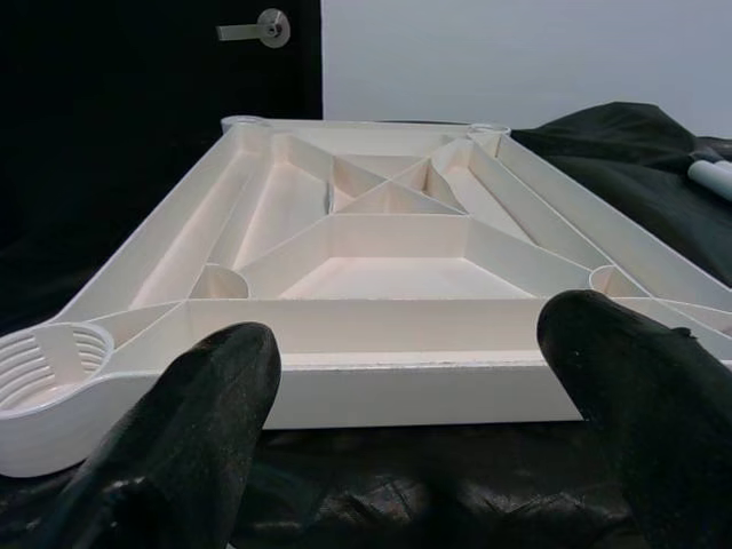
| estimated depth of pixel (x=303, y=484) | 17 cm |
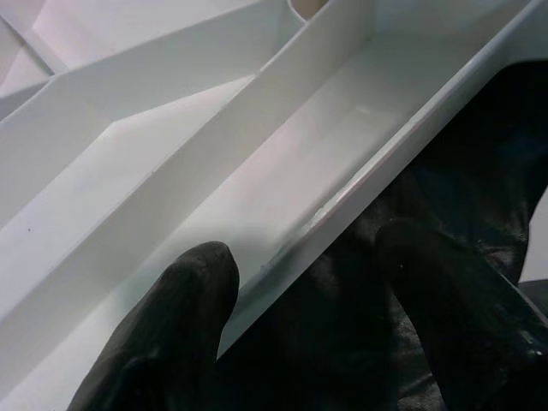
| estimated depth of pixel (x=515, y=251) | 11 cm |
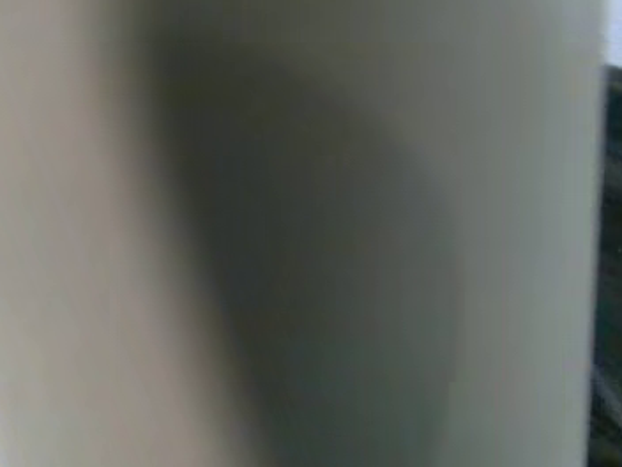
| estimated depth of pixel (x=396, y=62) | 5 cm |
